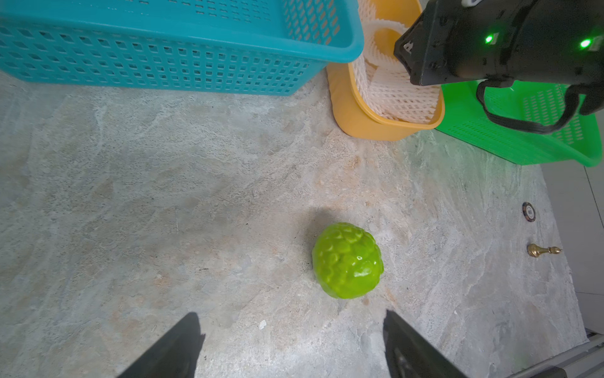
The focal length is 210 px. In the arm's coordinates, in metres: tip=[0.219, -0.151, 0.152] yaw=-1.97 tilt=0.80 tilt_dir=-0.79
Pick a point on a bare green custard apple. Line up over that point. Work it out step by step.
Bare green custard apple: at (347, 255)
Where the gripper would land: (244, 283)
Error right in the image: about 0.086 m
Error up in the image: about 0.026 m
Image right, in the arm's axes = (cos(yaw), sin(yaw)) = (cos(-1.97), sin(-1.97)) = (-0.389, -0.921)
Image up, in the arm's axes = (-sin(yaw), cos(yaw)) = (0.921, -0.389)
Move = error right * image right + error up * image up = 0.086 * (-0.389, -0.921) + 0.026 * (0.921, -0.389) = (-0.010, -0.089) m
New position = tip + move = (0.219, -0.151) + (-0.010, -0.089) = (0.209, -0.240) m
Length of the move = sqrt((-0.010)^2 + (-0.089)^2) = 0.090 m
Lined up to begin with (within 0.02 m)? 0.090 >= 0.02, so no
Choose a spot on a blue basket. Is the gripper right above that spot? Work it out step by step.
Blue basket: at (240, 46)
Where the gripper would land: (244, 283)
Error right in the image: about -0.029 m
Error up in the image: about 0.171 m
Image right, in the arm's axes = (cos(yaw), sin(yaw)) = (cos(-1.97), sin(-1.97)) = (-0.389, -0.921)
Image up, in the arm's axes = (-sin(yaw), cos(yaw)) = (0.921, -0.389)
Move = error right * image right + error up * image up = -0.029 * (-0.389, -0.921) + 0.171 * (0.921, -0.389) = (0.169, -0.040) m
New position = tip + move = (0.219, -0.151) + (0.169, -0.040) = (0.388, -0.191) m
Length of the move = sqrt(0.169^2 + (-0.040)^2) = 0.174 m
Lined up (within 0.02 m)? 0.174 >= 0.02, so no
